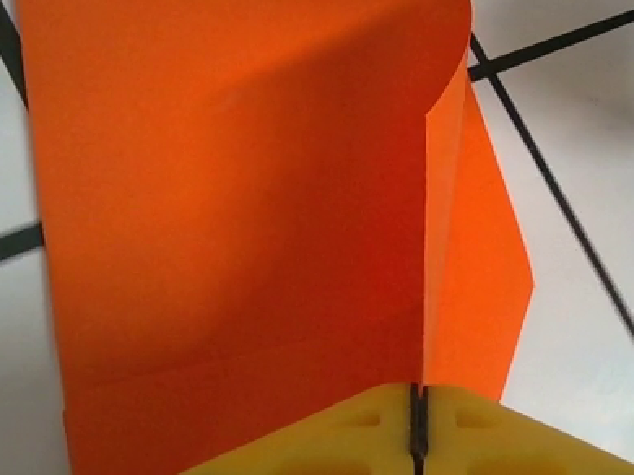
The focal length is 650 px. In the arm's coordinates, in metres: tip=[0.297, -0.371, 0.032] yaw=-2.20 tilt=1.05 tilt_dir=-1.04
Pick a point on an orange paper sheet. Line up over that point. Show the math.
Orange paper sheet: at (280, 228)
Spot straight below the gripper: (347, 428)
Gap right in the picture ~ -0.016 m
Gap up in the picture ~ 0.033 m
Picture right, in the arm's axes = (cos(yaw), sin(yaw)) = (cos(-2.20), sin(-2.20)) = (-0.589, -0.808)
Picture up, in the arm's axes = (-sin(yaw), cos(yaw)) = (0.808, -0.589)
Move = gap right * picture right + gap up * picture up = -0.016 * (-0.589, -0.808) + 0.033 * (0.808, -0.589) = (0.036, -0.007) m
Target = tip + move = (0.297, -0.371) + (0.036, -0.007) = (0.333, -0.378) m
Distance to move = sqrt(0.036**2 + (-0.007)**2) = 0.037 m
Already lined up (within 0.02 m)? 0.037 >= 0.02, so no
